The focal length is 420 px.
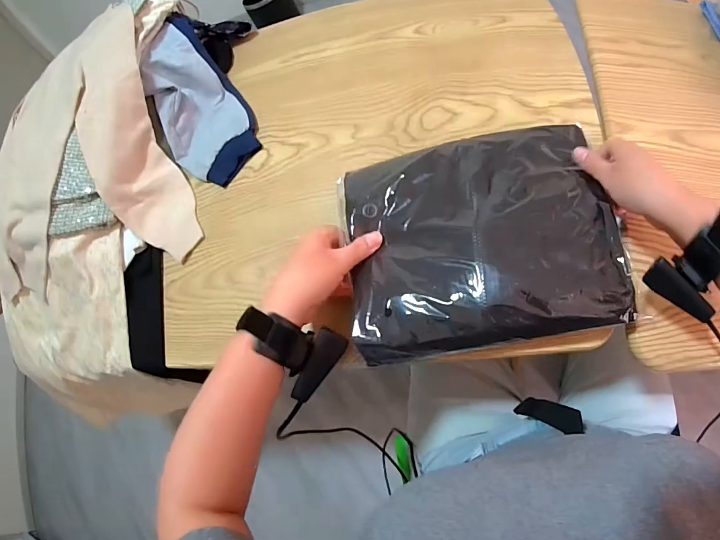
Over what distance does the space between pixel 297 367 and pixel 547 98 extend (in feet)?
1.341

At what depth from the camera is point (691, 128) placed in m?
0.349

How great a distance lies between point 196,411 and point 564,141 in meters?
0.419

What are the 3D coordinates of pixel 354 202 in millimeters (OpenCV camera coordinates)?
(-7, -69, 424)

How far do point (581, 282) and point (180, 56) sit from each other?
67.2 centimetres

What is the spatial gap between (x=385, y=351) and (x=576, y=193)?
22.8 centimetres

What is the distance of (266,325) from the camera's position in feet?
1.088

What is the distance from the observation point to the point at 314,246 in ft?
1.254

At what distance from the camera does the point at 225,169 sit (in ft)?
1.785

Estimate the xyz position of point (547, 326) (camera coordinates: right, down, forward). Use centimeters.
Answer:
(15.8, 4.8, 32.3)

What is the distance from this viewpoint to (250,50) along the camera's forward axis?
25.78 inches

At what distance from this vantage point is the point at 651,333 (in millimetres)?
312

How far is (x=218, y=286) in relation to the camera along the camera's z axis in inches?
19.72

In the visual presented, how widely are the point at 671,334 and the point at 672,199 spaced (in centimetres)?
14.5

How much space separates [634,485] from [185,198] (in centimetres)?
60.3

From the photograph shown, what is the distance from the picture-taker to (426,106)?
0.480m

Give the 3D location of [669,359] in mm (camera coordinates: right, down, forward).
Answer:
(283, 82, 297)

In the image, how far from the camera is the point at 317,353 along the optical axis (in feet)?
1.164
